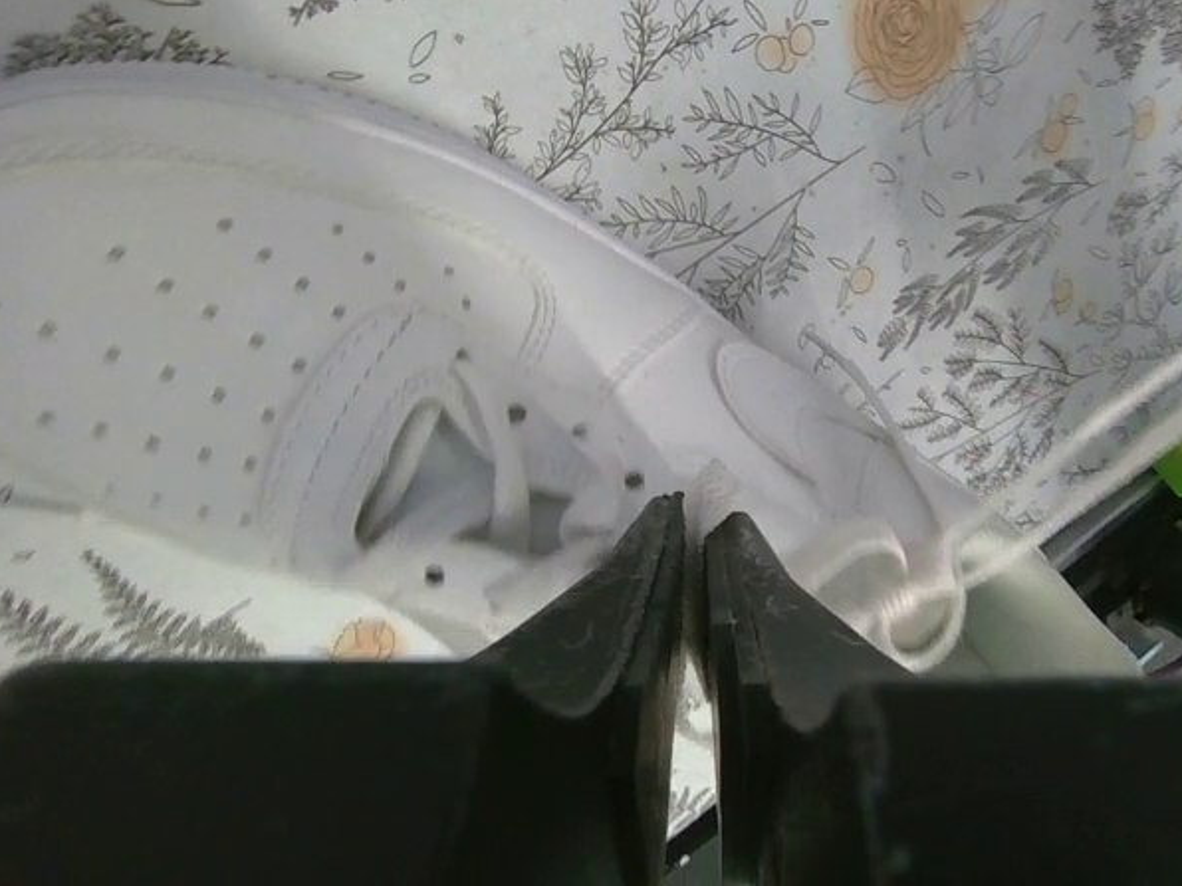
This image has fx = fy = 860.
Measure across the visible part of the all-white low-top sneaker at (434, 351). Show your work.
True span ~ 8.8 cm
Endpoints: (347, 585), (504, 168)
Span in pixels = sqrt((504 - 347)**2 + (585 - 168)**2) = 446 px
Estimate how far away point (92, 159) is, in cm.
13.6
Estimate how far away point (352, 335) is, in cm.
15.1
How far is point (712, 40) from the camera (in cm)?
22.2
